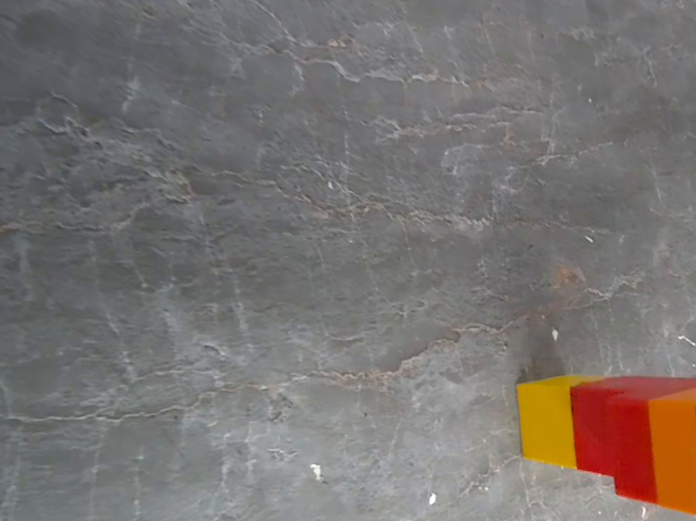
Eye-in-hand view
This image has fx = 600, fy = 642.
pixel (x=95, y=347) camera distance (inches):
8.4
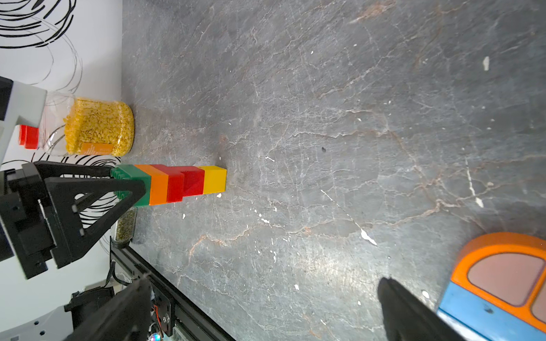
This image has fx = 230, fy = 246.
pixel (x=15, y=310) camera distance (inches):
22.8
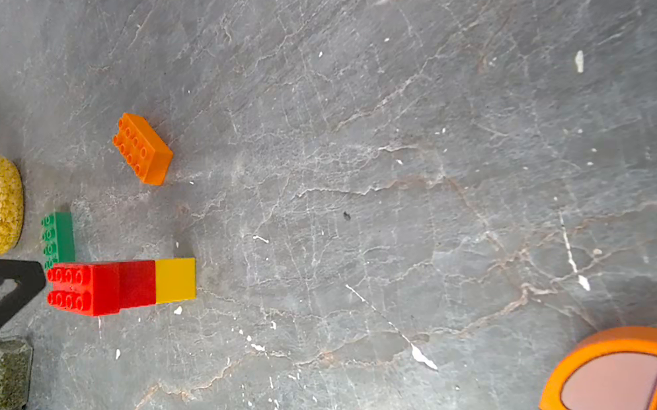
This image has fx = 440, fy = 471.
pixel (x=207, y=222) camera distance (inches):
13.8
